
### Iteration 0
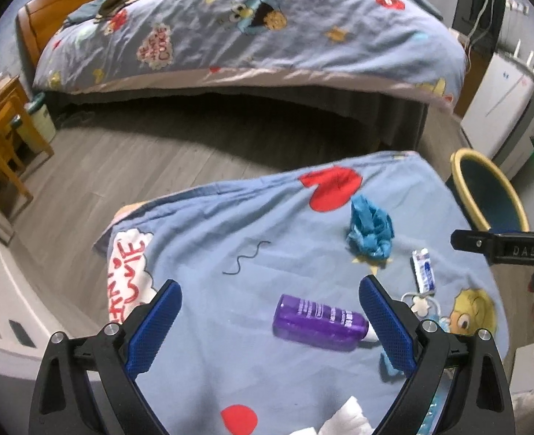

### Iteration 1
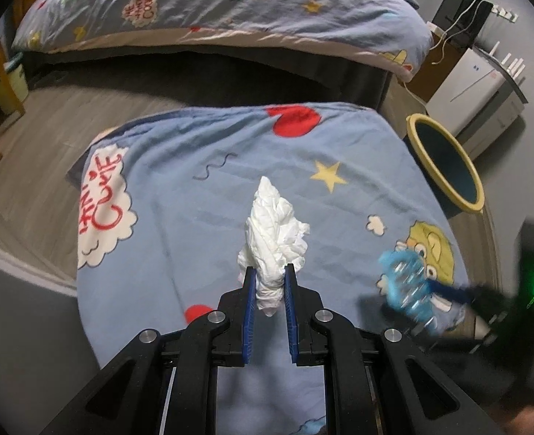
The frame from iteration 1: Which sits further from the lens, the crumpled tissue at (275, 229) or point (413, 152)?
Point (413, 152).
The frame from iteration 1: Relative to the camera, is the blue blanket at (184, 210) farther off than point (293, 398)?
Yes.
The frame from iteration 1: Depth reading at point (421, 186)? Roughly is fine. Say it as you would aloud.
Thirty-two centimetres.
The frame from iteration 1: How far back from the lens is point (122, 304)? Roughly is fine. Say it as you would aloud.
Sixteen centimetres.
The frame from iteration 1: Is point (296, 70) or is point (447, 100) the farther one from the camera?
Point (447, 100).
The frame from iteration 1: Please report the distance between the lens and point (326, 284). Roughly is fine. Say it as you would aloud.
Twenty-two centimetres.
